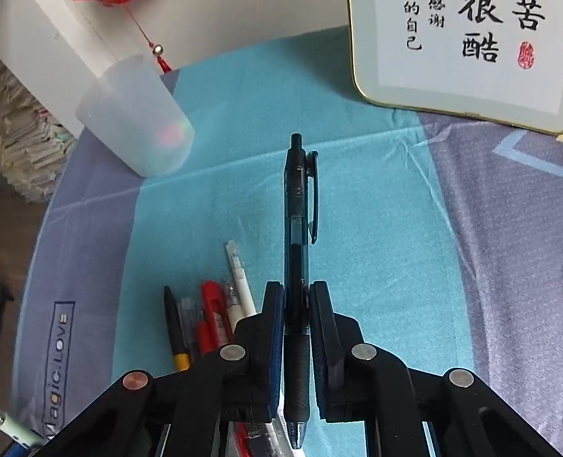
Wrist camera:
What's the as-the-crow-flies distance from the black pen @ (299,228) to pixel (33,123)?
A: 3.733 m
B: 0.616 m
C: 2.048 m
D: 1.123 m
D
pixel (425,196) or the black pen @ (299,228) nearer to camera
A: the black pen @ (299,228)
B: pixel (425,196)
A
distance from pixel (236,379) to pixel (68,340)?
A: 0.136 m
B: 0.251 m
B
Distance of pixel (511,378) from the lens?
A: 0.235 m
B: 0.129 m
B
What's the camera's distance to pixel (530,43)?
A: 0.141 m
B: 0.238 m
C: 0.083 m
A
